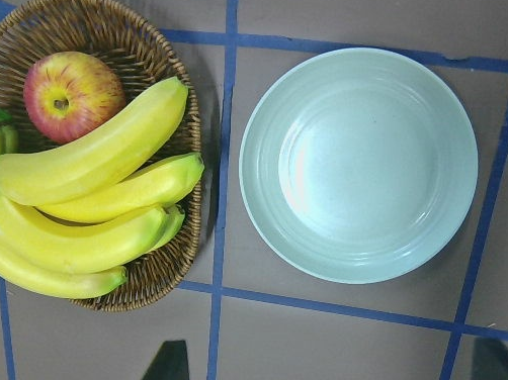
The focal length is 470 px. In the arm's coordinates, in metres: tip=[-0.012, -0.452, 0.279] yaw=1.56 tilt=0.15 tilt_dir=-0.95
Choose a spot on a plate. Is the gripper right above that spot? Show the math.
Plate: at (358, 167)
Going straight down, the gripper lands at: (353, 187)
Gap right in the image ≈ 0.005 m
Gap up in the image ≈ 0.018 m
Image right, in the arm's axes = (cos(yaw), sin(yaw)) = (cos(1.56), sin(1.56)) = (0.011, 1.000)
Image up, in the arm's axes = (-sin(yaw), cos(yaw)) = (-1.000, 0.011)
Move = gap right × image right + gap up × image up = 0.005 × (0.011, 1.000) + 0.018 × (-1.000, 0.011) = (-0.018, 0.005) m
Target = tip + move = (-0.012, -0.452) + (-0.018, 0.005) = (-0.030, -0.447) m
Distance to move = √((-0.018)² + 0.005²) = 0.019 m
Lined up (within 0.02 m)? 0.019 < 0.02, so yes
